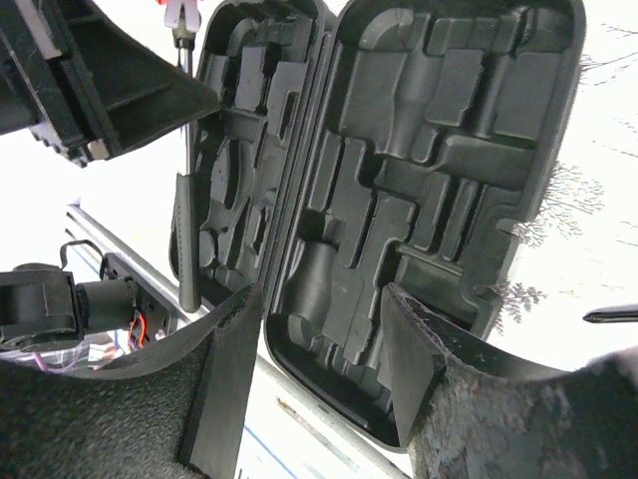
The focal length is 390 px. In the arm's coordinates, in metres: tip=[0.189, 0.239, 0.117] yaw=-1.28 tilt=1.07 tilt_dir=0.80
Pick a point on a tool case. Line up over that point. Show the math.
Tool case: pixel (377, 149)
Spot straight below the gripper: (433, 277)
Offset right in the image ~ -0.036 m
Offset up in the image ~ 0.078 m
Image right, in the arm's axes = (cos(yaw), sin(yaw)) = (cos(-1.28), sin(-1.28)) = (0.287, -0.958)
Image up, in the arm's axes = (-sin(yaw), cos(yaw)) = (0.958, 0.287)
Move = offset right * image right + offset up * image up = -0.036 * (0.287, -0.958) + 0.078 * (0.958, 0.287) = (0.064, 0.057) m
Target = tip + move = (0.189, 0.239) + (0.064, 0.057) = (0.253, 0.296) m
Distance to move = sqrt(0.064**2 + 0.057**2) = 0.086 m
Lined up already (within 0.02 m)? 0.086 >= 0.02, so no
